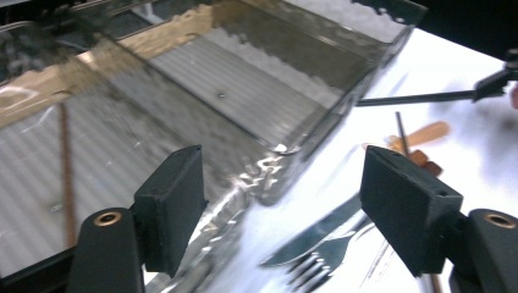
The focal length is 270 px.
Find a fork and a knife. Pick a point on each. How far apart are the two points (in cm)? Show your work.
Fork: pixel (313, 267), depth ≈ 19.6 cm
Knife: pixel (312, 236), depth ≈ 20.9 cm
Gap in the image plane ≈ 2.0 cm
Depth gap = 20.9 - 19.6 = 1.3 cm
Straight-line distance = √(gap in the image plane² + depth gap²) = √(2.0² + 1.3²) = 2.4 cm
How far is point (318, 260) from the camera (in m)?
0.20
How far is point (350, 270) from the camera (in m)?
0.20
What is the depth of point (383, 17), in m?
0.39
